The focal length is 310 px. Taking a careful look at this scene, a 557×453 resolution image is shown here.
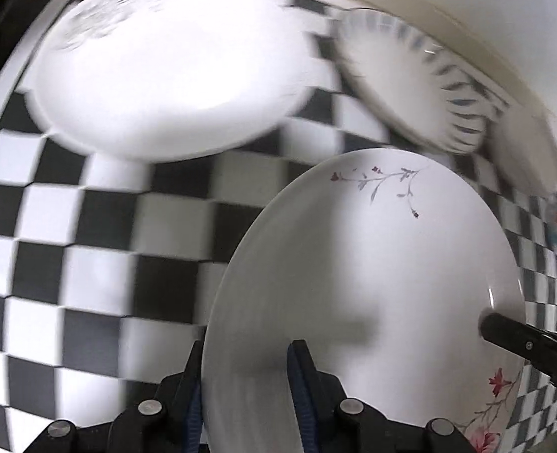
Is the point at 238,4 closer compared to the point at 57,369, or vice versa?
the point at 57,369

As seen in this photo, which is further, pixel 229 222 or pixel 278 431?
pixel 229 222

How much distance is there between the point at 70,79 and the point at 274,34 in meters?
0.159

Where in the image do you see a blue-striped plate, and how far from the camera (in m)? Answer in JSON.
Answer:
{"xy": [410, 78], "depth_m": 0.262}

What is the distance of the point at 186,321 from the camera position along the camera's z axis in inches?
6.10

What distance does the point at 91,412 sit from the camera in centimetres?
12.4

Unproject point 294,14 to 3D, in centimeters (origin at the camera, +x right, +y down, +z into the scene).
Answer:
(2.1, -20.3, 24.1)

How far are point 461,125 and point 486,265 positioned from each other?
0.183 metres

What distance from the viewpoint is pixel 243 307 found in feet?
0.329

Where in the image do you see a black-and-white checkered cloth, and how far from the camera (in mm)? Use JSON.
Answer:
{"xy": [86, 249], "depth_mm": 147}

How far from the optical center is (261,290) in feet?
0.351

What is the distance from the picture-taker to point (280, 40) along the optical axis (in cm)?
21.2

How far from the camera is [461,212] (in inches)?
5.90

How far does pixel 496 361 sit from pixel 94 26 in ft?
1.263

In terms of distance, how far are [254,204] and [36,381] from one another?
0.563 feet

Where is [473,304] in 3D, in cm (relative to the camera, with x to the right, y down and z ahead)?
(11.9, 4.2, 15.2)

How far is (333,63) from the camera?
0.767 feet

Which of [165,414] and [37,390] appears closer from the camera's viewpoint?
[165,414]

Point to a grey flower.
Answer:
[96, 19]

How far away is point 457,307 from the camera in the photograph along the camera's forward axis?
5.95 inches
